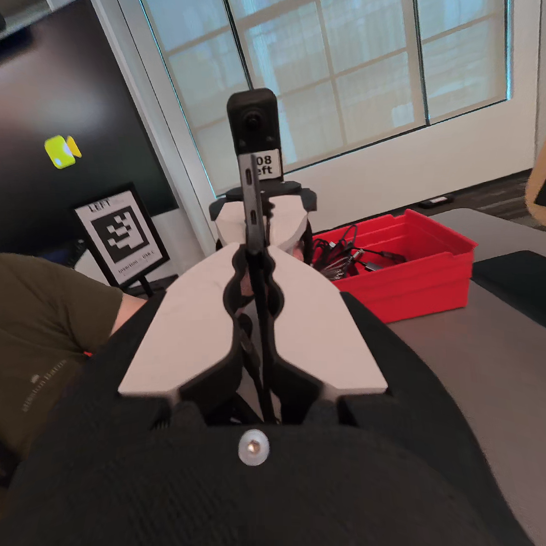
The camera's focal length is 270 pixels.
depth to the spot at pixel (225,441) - 5.2 centimetres
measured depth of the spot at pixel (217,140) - 267.5 centimetres
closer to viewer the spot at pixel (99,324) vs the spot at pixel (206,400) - the spot at pixel (206,400)
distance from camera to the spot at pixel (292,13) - 227.9 centimetres
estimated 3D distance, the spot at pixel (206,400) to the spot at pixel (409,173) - 324.6 centimetres
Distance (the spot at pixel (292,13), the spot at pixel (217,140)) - 125.8 centimetres
